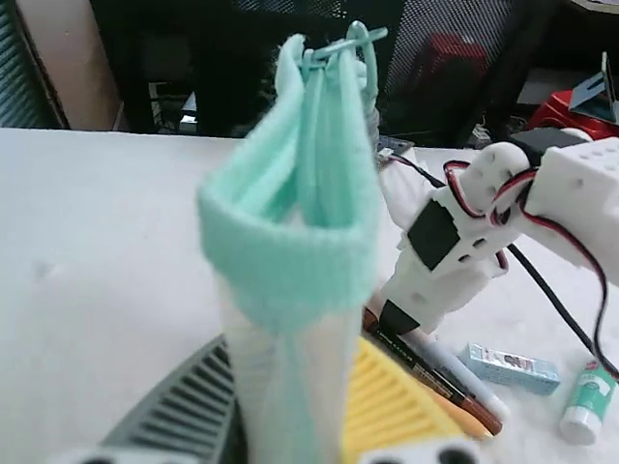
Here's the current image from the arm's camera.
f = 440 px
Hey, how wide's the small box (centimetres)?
2.0

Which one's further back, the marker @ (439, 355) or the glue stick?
marker

